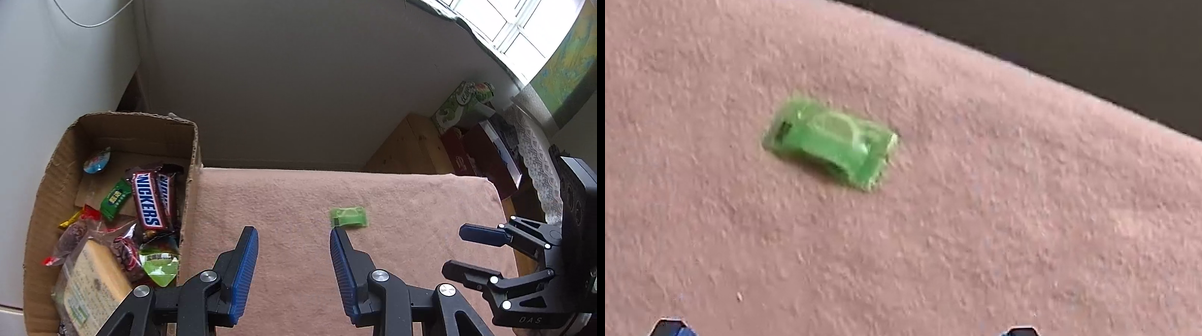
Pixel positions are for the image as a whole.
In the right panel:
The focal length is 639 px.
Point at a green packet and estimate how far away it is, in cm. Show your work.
Pixel: (834, 141)
Edge pixels: (819, 170), (843, 111)
Apparent size = √((843 − 819)² + (170 − 111)²) = 64 px
Physical size ≈ 2.5 cm
Distance = focal length × physical size / apparent size = 639 × 2.5 / 64 = 25.0 cm
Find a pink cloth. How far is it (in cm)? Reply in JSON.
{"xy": [1043, 165], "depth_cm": 22.2}
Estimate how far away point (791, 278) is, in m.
0.221
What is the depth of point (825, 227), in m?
0.227
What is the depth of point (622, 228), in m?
0.241
